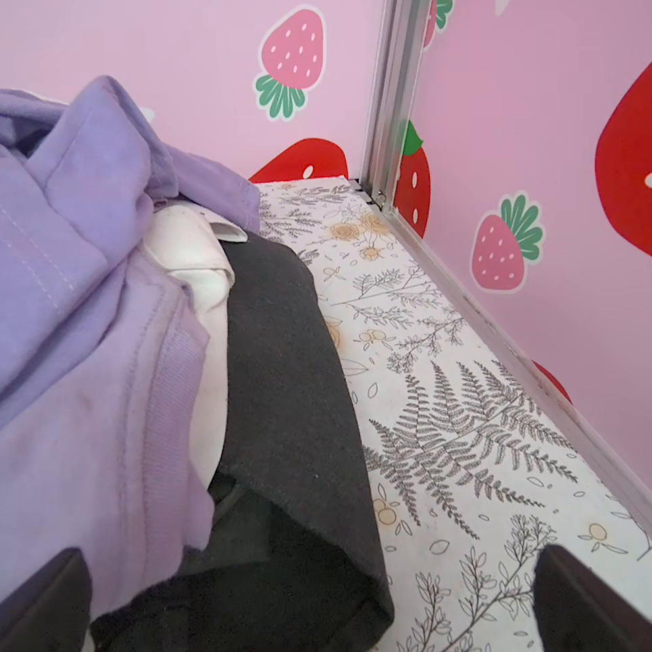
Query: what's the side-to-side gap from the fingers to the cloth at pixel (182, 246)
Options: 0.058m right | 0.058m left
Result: 0.058m left
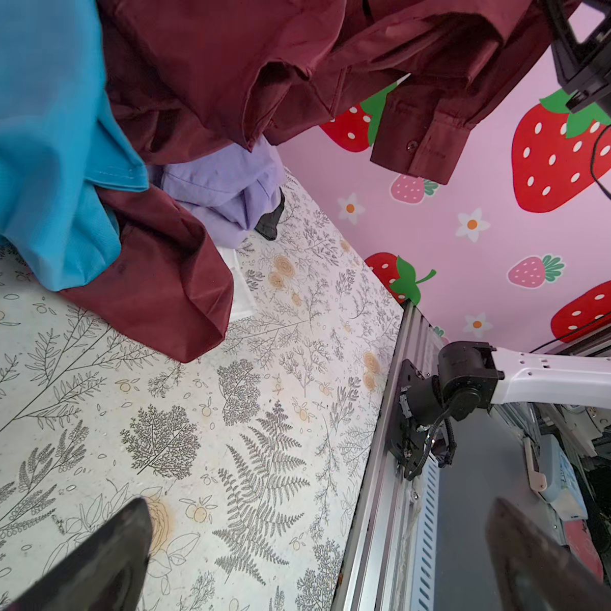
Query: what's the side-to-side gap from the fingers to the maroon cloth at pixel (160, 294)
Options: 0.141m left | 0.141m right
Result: 0.141m left
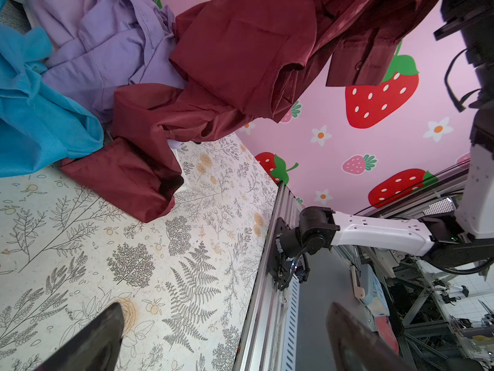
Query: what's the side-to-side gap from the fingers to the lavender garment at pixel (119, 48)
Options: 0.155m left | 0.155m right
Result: 0.155m left
